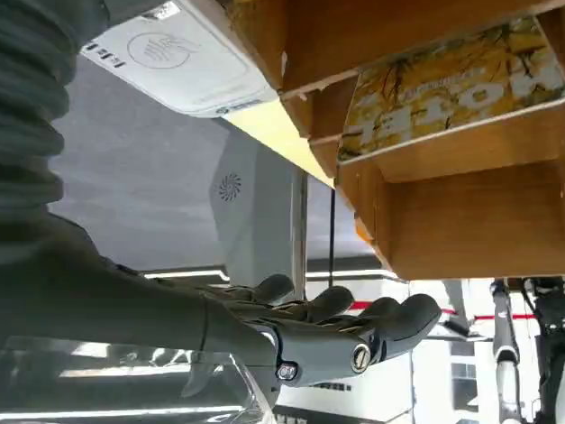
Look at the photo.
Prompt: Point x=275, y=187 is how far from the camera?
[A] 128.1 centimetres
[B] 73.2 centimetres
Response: A

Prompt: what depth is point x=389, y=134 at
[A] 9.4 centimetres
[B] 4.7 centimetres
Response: A

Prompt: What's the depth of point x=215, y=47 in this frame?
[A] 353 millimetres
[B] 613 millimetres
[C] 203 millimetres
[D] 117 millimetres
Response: C

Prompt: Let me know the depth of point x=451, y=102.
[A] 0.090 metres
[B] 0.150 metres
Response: A

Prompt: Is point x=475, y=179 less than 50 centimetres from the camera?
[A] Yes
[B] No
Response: A

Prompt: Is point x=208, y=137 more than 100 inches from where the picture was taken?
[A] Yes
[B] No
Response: B

